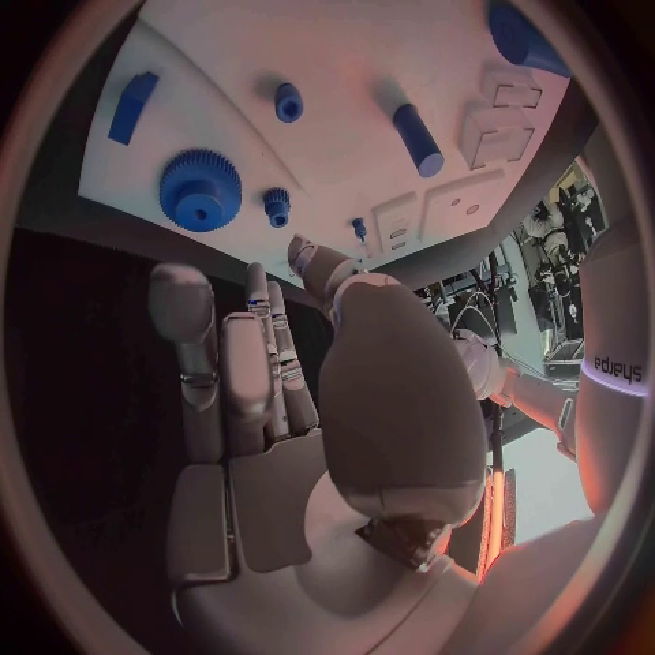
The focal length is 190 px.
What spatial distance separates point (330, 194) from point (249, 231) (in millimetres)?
88

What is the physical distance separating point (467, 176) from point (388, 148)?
12.7 centimetres

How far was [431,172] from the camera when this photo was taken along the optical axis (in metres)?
0.083

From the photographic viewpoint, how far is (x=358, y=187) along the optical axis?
0.155 m

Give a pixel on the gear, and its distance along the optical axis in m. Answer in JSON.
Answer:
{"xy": [199, 188], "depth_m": 0.091}

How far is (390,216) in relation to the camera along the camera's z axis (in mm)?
194

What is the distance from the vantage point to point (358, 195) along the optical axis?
0.166 meters

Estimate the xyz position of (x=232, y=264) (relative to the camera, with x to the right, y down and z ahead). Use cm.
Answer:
(-11.8, -6.6, 22.1)

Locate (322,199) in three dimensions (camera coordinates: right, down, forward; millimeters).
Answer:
(0, -98, 162)

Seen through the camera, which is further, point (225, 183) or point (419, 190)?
point (419, 190)

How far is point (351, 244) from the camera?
0.828ft

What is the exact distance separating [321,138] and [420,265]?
40.0 cm

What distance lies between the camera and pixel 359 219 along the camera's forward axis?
0.201 meters

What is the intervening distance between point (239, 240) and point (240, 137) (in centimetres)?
10.3

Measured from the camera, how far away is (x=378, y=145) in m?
0.105

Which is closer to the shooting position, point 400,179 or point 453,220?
point 400,179

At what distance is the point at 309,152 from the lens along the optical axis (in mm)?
104
